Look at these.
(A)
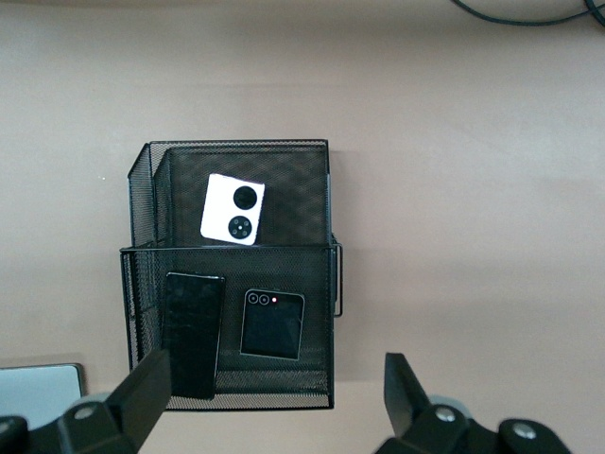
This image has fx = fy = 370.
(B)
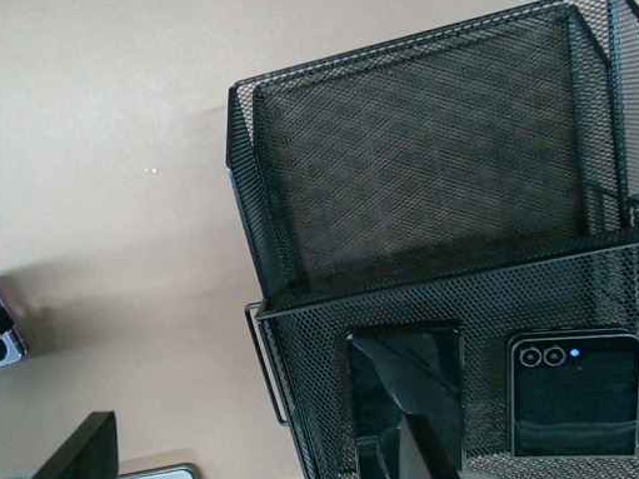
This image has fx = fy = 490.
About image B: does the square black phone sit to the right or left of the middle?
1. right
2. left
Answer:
1
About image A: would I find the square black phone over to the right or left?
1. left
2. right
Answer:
1
